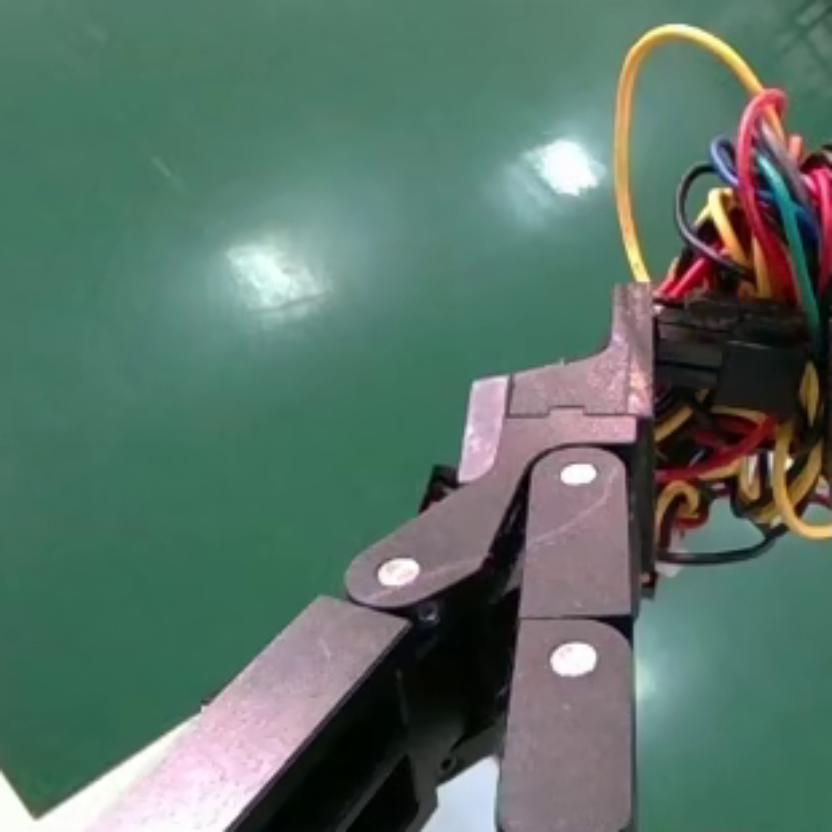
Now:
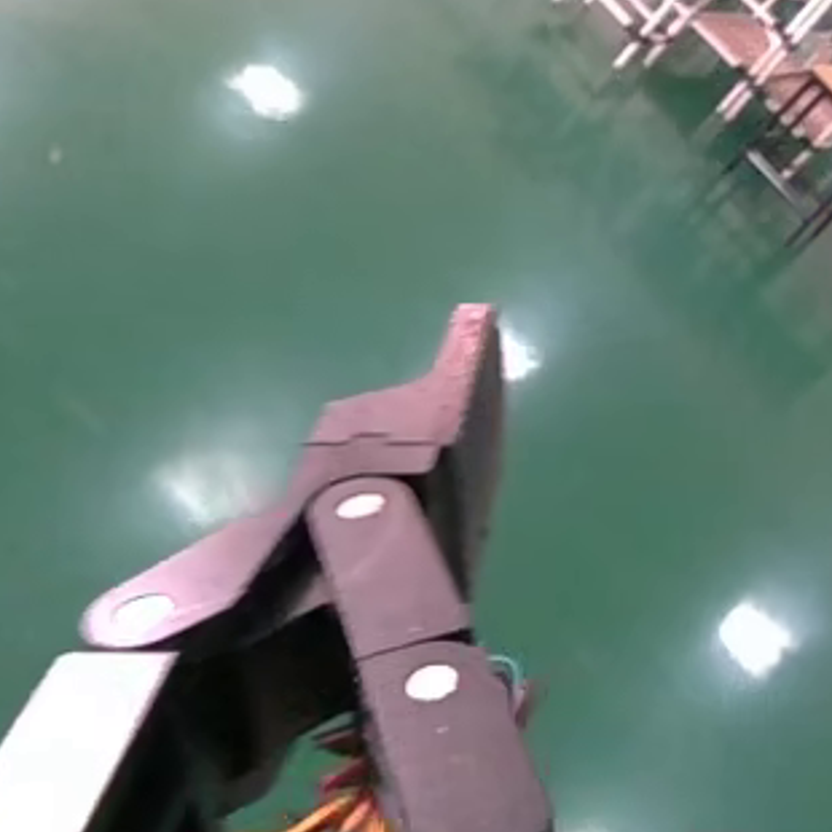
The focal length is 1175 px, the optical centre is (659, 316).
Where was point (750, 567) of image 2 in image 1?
hidden
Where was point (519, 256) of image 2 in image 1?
[604, 61]
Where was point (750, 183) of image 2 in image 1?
out of view
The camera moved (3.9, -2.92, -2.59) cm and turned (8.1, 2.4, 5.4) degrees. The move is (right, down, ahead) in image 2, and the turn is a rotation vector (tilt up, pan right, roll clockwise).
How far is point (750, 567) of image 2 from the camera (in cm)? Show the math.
Same point in image 1: hidden, so can't triangulate
Depth: about 170.0 cm
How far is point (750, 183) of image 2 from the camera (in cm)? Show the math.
Same point in image 1: out of view, so can't triangulate
Depth: about 274.5 cm
